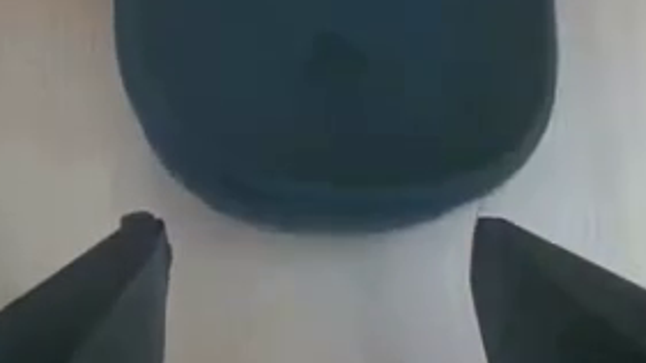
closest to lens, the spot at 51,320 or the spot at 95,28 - the spot at 51,320
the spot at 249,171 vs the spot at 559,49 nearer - the spot at 249,171
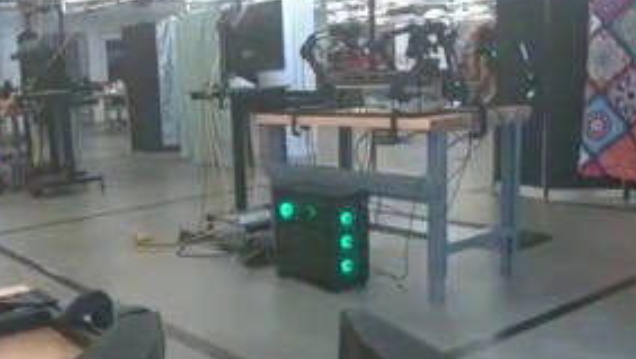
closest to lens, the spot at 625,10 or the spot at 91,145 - the spot at 625,10
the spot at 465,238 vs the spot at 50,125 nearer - the spot at 465,238
